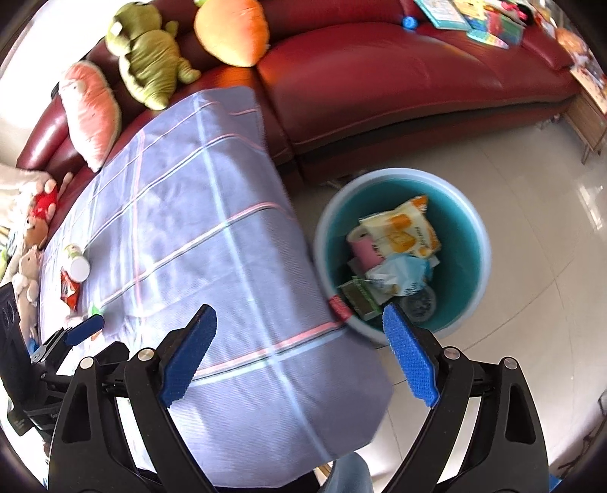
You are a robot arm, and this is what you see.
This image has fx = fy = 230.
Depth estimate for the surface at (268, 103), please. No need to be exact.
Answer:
471 mm
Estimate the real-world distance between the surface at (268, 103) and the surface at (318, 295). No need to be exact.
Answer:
464 mm
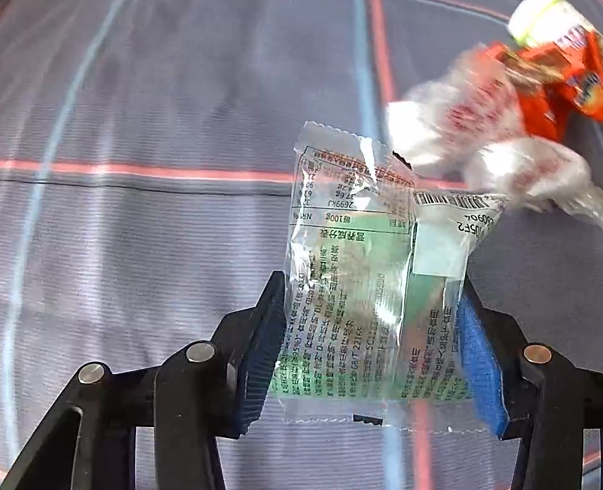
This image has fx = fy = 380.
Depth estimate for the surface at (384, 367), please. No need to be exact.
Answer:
104 mm
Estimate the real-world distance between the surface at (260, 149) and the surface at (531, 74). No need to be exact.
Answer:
150 mm
